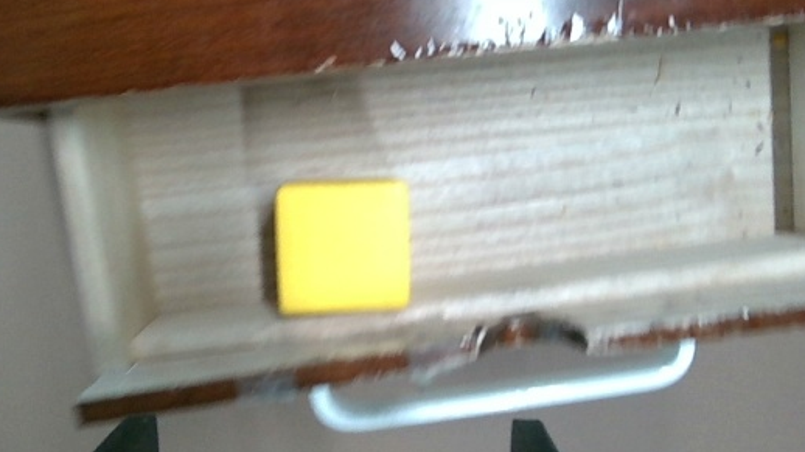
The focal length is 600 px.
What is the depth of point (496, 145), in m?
0.273
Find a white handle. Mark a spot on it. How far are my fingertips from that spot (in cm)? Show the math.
Where the fingertips would meet: at (340, 434), depth ≈ 16.4 cm
White handle: at (653, 368), depth ≈ 26.9 cm
Ahead = object depth - fingertip depth = 26.9 - 16.4 = 10.5 cm
Right of the fingertips ≈ 13.4 cm
Down from the fingertips ≈ 0.9 cm
Total distance = √(ahead² + right² + down²) = √(10.5² + 13.4² + 0.9²) = 17.0 cm
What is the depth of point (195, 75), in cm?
18.2
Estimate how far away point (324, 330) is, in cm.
23.8
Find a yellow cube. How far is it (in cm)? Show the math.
Pixel: (342, 232)
Opposite edges: (277, 249), (409, 244)
Apparent size = √((409 - 277)² + (249 - 244)²) = 132 px
Physical size ≈ 4.9 cm
Depth = focal length · physical size / apparent size = 600 · 4.9 / 132 = 22.3 cm
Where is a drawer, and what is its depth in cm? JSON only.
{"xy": [641, 190], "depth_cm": 27.9}
